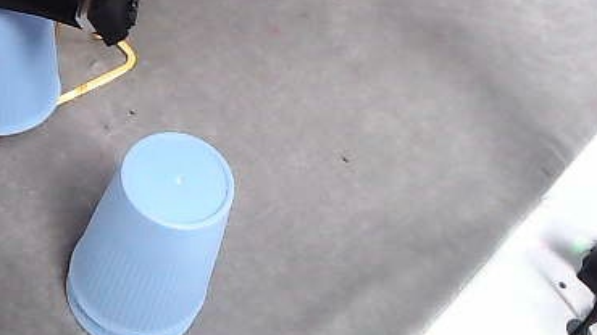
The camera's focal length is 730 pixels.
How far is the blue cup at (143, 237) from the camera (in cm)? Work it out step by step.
Physical size: about 7.0 cm
Edge pixels: (94, 212), (211, 271)
Size in pixels = sqrt((211 - 94)^2 + (271 - 212)^2) = 131 px
Depth = focal length * physical size / size in pixels = 730 * 7.0 / 131 = 39.0 cm
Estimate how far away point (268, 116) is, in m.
0.567
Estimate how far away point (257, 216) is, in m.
0.516
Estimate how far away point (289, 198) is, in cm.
53.1
